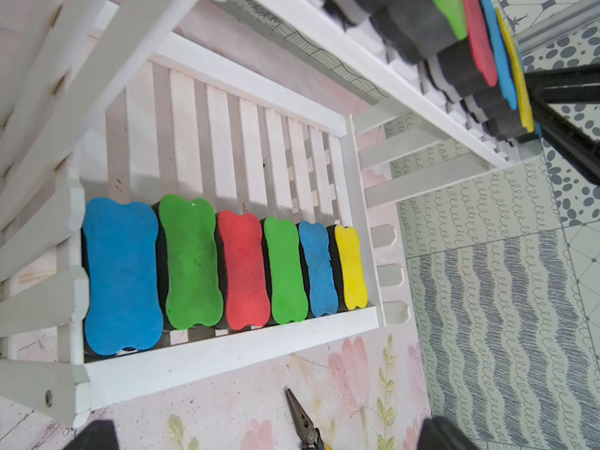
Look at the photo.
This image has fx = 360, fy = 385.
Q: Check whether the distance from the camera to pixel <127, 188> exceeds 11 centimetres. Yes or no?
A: yes
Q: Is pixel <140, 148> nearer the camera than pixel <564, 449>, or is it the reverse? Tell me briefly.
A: Pixel <140, 148>, I think.
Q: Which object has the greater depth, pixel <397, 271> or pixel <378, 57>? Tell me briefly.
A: pixel <397, 271>
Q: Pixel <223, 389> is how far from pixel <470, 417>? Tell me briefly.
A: My estimate is 60.0 centimetres.
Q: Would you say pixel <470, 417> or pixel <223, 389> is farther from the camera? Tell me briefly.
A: Pixel <470, 417>, it's more distant.
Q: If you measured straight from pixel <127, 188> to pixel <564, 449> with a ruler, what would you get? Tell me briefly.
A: Roughly 80.5 centimetres in a straight line.
